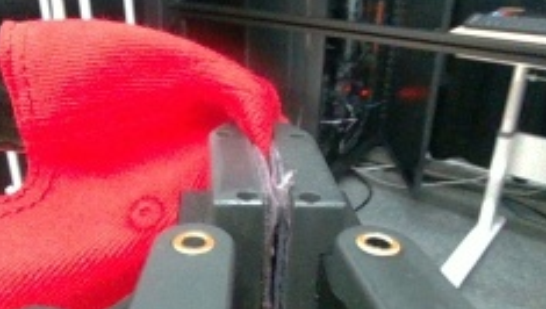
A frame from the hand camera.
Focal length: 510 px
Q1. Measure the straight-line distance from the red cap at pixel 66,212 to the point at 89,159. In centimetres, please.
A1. 1.7 centimetres

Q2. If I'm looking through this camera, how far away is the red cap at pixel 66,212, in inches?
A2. 4.9 inches

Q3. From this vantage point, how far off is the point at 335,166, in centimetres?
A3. 211.4 centimetres

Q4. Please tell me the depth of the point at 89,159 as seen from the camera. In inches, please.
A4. 5.3 inches

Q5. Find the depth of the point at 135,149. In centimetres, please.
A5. 13.7 centimetres

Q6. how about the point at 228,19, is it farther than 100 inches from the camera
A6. nope

